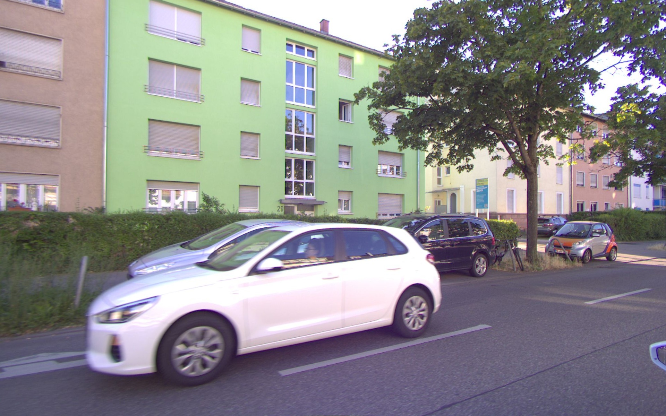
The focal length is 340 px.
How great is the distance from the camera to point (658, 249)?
699 inches

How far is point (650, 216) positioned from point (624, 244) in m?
10.9

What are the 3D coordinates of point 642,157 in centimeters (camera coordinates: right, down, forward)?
(1762, -293, 1957)

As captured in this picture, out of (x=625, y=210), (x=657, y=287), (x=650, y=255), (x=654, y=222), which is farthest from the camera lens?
(x=654, y=222)

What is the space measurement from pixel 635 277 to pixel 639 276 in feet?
1.01

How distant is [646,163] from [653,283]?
53.4 feet

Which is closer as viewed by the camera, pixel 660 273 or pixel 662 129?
pixel 660 273

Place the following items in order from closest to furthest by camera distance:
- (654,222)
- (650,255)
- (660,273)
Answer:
1. (660,273)
2. (650,255)
3. (654,222)

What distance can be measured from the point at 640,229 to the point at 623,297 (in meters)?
26.7

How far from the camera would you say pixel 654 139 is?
19278mm

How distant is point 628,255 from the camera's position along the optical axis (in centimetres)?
1493

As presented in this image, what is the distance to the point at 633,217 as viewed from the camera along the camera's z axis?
83.3ft

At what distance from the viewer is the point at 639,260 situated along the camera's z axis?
529 inches

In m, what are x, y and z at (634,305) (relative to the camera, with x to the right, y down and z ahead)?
(5.28, 1.61, 6.03)

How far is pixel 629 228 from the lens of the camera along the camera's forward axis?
2510 cm

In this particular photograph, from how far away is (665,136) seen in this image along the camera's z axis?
18860 millimetres

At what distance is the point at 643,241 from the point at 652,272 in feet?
57.2

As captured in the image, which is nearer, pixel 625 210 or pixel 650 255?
pixel 650 255

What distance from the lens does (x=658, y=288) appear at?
24.7 ft

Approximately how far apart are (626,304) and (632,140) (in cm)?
1833

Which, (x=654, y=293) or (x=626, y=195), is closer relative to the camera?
(x=654, y=293)

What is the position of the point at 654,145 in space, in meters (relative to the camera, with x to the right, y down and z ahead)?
(17.83, -3.51, 19.12)

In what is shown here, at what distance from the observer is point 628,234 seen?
2535 centimetres
